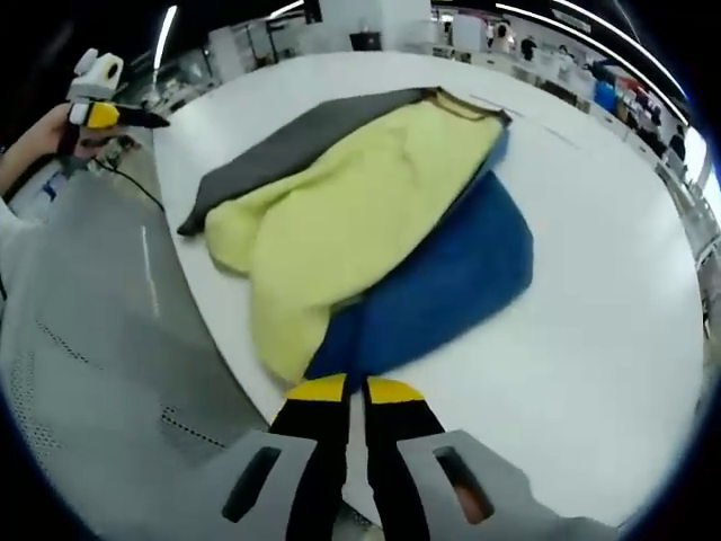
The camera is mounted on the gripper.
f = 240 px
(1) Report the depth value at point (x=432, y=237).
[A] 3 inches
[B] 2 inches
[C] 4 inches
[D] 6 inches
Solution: D
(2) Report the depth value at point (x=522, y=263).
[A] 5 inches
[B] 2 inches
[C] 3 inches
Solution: A
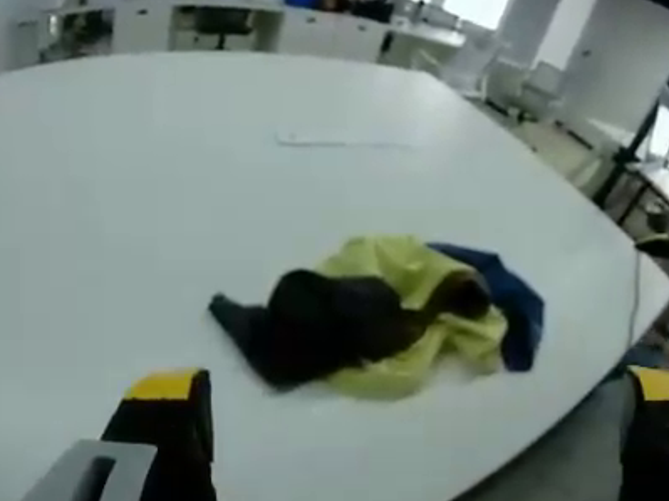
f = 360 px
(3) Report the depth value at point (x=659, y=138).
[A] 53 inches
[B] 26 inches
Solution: B
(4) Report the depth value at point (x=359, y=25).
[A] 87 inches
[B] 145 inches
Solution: A
